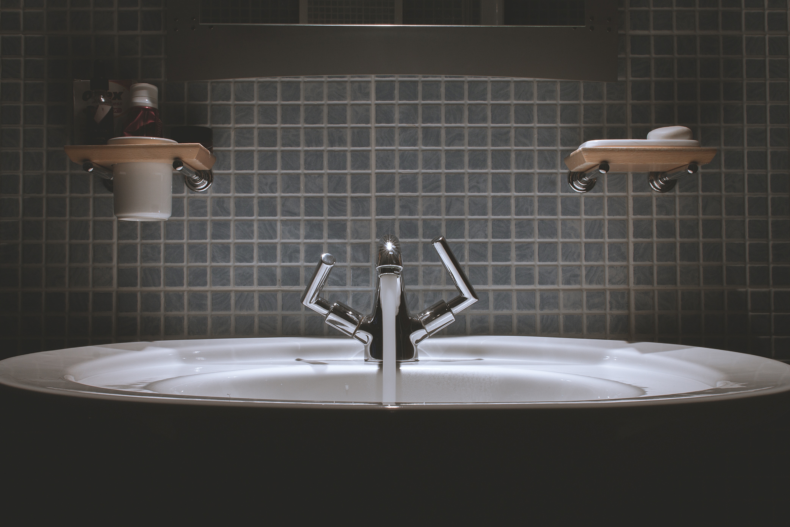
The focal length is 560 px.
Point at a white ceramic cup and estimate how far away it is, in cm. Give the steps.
Location: (142, 186)
Endpoints: (137, 137), (145, 220)
Size in pixels = √((145 - 137)² + (220 - 137)²) = 83 px
Physical size ≈ 9.4 cm
Distance = focal length · physical size / size in pixels = 560 · 9.4 / 83 = 63.4 cm
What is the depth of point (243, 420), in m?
0.373
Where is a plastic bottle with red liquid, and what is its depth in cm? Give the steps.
Location: (144, 112)
Endpoints: (142, 136), (144, 83)
Size in pixels = √((144 - 142)² + (136 - 83)²) = 53 px
Physical size ≈ 6.1 cm
Distance = focal length · physical size / size in pixels = 560 · 6.1 / 53 = 64.5 cm
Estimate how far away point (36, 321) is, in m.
0.692
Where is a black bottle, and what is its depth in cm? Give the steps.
Location: (99, 113)
Endpoints: (97, 144), (101, 77)
Size in pixels = √((101 - 97)² + (144 - 77)²) = 67 px
Physical size ≈ 7.9 cm
Distance = focal length · physical size / size in pixels = 560 · 7.9 / 67 = 66.0 cm
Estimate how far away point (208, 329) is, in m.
0.694
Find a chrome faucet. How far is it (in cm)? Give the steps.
Location: (403, 317)
Endpoints: (302, 302), (476, 296)
Size in pixels = √((476 - 302)² + (302 - 296)²) = 174 px
Physical size ≈ 19.4 cm
Distance = focal length · physical size / size in pixels = 560 · 19.4 / 174 = 62.4 cm
